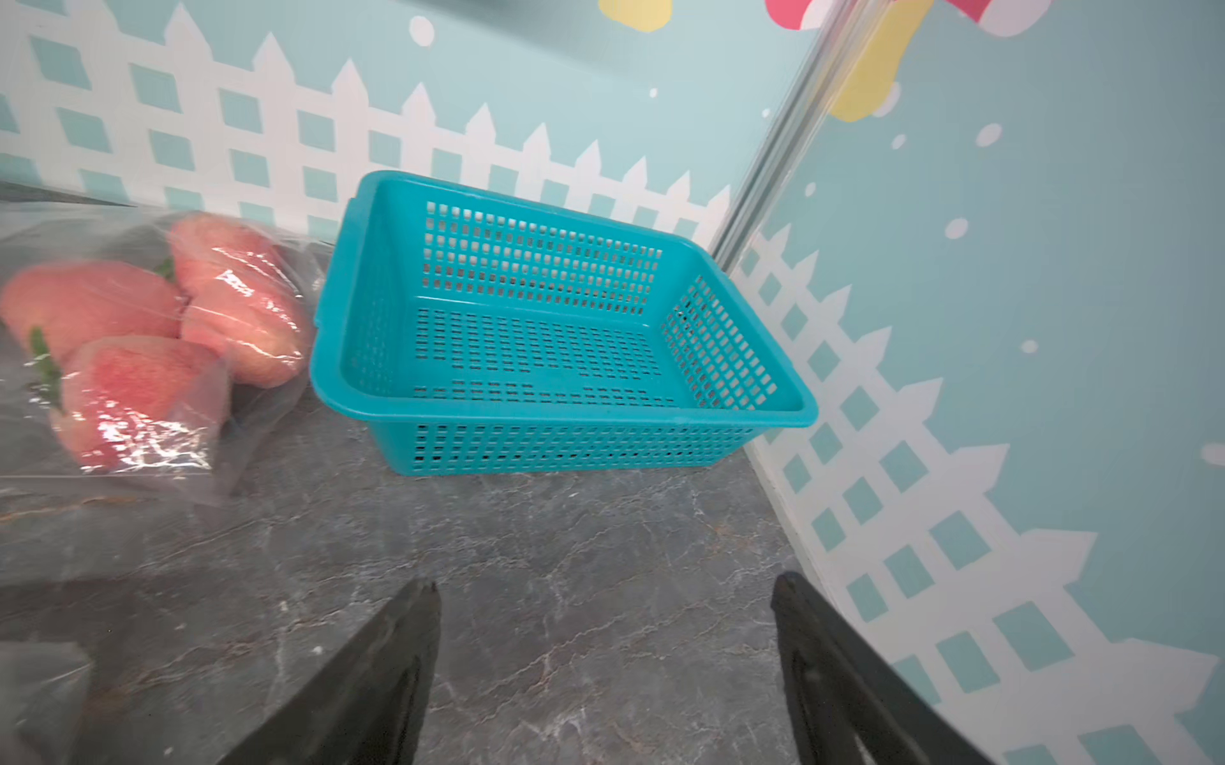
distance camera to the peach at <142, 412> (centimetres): 22
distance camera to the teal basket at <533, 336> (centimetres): 46
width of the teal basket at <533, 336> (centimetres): 35
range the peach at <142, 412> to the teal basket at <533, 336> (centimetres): 29
